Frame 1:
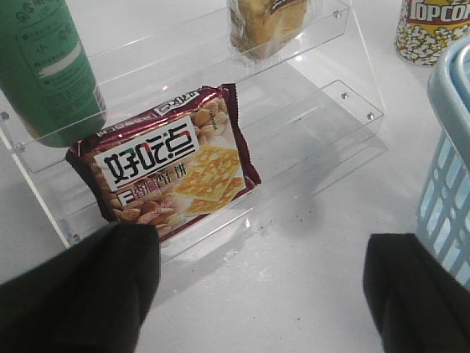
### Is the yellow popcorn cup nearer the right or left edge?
right

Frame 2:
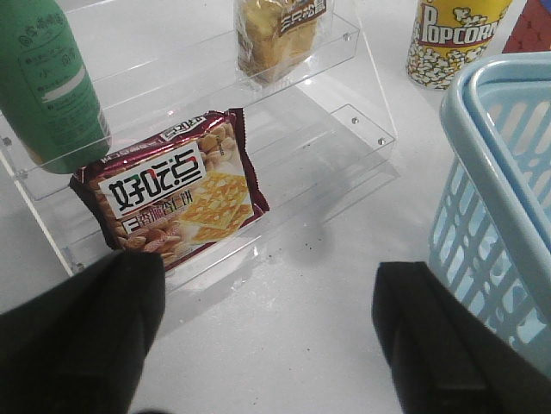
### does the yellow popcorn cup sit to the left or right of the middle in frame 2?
right

